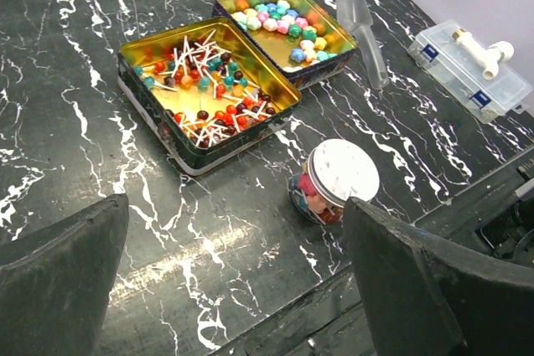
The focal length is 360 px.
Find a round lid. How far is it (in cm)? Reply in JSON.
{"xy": [344, 167], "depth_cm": 40.1}
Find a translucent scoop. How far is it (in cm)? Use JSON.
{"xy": [354, 12], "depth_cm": 63.2}
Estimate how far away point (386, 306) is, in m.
0.11
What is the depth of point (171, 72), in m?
0.48
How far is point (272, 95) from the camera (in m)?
0.49
